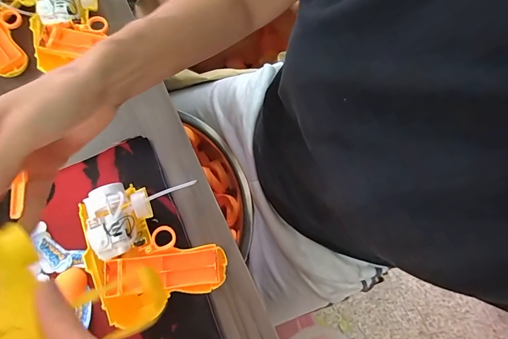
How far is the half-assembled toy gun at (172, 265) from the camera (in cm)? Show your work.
Endpoints: (114, 183), (166, 301)
Real span ≈ 13.1 cm
Apparent span = √((166 - 114)² + (301 - 183)²) = 129 px
Focal length ≈ 310 px
Depth = focal length · real span / apparent span = 310 · 13.1 / 129 = 31.5 cm
